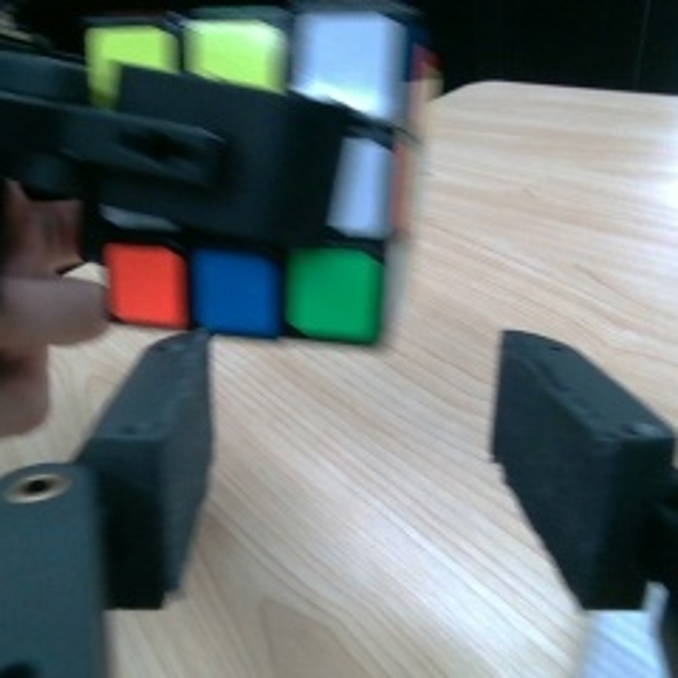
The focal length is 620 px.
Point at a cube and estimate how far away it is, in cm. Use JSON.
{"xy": [272, 283], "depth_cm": 8.5}
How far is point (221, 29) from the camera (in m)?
0.08
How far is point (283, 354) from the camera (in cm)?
30.9
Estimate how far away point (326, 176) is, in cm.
7.9
